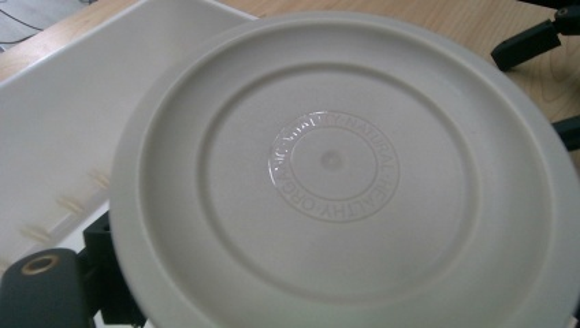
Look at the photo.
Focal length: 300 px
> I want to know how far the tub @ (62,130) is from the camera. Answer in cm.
17.8 cm
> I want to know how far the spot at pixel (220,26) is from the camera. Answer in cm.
17.9 cm
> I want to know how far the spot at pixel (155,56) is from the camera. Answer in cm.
20.3 cm
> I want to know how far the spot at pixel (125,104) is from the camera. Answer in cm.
20.1 cm
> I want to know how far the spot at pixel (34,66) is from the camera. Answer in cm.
15.5 cm
